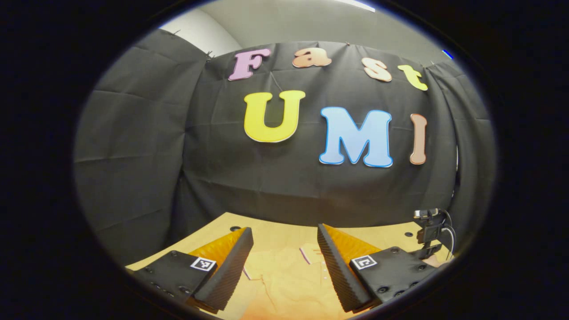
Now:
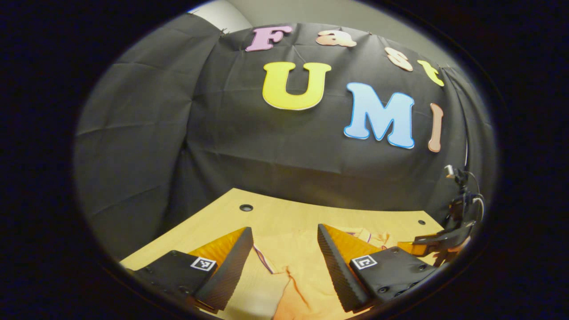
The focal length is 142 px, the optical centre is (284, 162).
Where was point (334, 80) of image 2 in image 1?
[310, 106]
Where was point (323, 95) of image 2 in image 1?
[298, 125]
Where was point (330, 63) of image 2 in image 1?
[305, 88]
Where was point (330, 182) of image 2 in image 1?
[310, 205]
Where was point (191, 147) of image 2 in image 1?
[187, 175]
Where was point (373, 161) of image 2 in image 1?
[350, 183]
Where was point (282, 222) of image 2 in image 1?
[265, 242]
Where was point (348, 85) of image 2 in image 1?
[322, 111]
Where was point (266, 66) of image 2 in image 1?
[246, 98]
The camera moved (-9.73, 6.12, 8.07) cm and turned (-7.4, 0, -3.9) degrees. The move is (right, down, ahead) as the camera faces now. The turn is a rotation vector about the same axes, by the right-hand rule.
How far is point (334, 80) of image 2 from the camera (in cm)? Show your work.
Same point in image 1: (310, 106)
Lens distortion: too large to triangulate
Estimated depth ≈ 56.6 cm
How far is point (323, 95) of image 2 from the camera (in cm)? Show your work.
Same point in image 1: (298, 125)
Lens distortion: too large to triangulate
Estimated depth ≈ 59.4 cm
